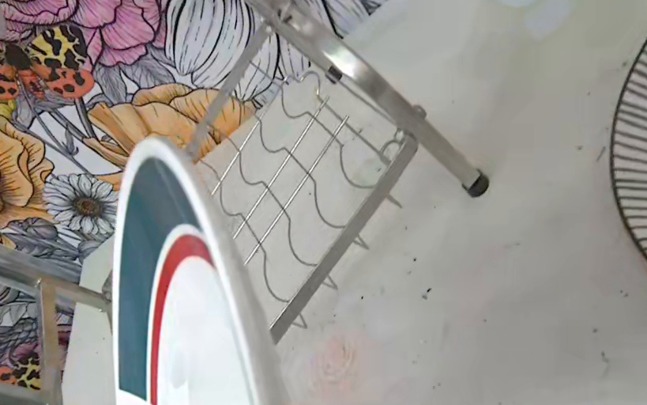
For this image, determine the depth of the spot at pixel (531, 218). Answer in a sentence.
The spot at pixel (531, 218) lies at roughly 34.4 centimeters from the camera.
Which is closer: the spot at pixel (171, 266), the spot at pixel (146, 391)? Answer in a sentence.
Comparing the spot at pixel (171, 266) and the spot at pixel (146, 391), the smaller distance from the camera belongs to the spot at pixel (171, 266).
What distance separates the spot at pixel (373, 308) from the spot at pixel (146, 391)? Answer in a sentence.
The 3D distance between the spot at pixel (373, 308) and the spot at pixel (146, 391) comes to 24.0 centimeters.
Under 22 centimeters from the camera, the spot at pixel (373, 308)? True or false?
false
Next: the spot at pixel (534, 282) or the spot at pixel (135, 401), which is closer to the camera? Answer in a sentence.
Of the spot at pixel (534, 282) and the spot at pixel (135, 401), the lower depth value goes to the spot at pixel (135, 401).
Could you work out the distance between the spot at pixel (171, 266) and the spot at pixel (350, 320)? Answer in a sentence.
Measured point to point, the spot at pixel (171, 266) and the spot at pixel (350, 320) are 27.3 centimeters apart.
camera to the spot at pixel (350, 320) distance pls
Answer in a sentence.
The spot at pixel (350, 320) sits 41.3 centimeters from the camera.
